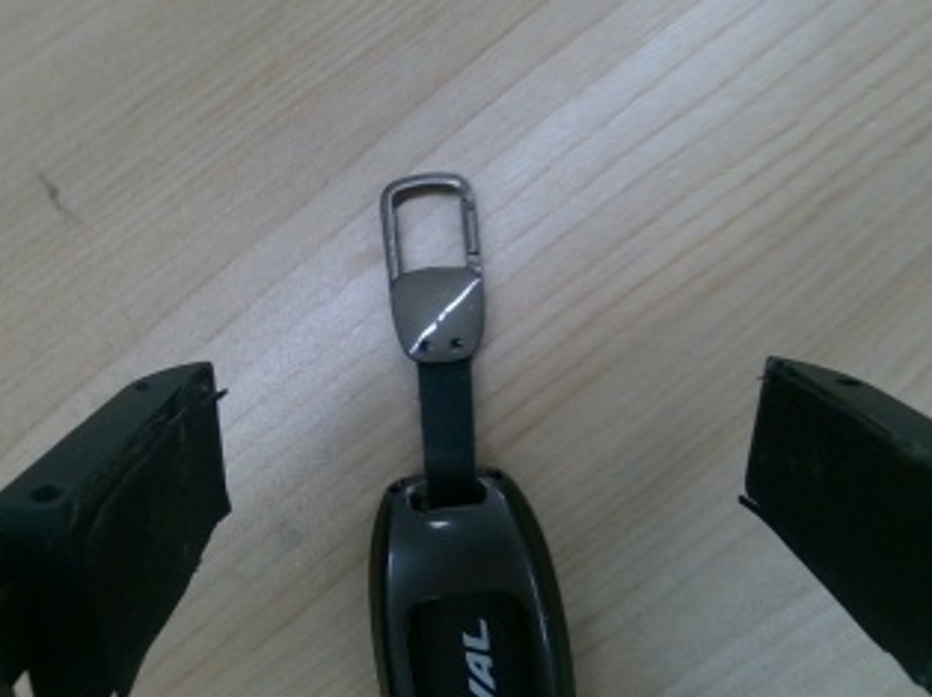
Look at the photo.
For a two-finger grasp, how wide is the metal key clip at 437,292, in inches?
~0.8 inches
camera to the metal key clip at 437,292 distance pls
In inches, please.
~5.6 inches
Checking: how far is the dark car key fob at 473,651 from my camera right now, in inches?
~5.0 inches
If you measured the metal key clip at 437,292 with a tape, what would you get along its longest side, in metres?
~0.043 metres
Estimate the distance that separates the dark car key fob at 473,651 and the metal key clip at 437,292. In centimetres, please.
~7.5 centimetres
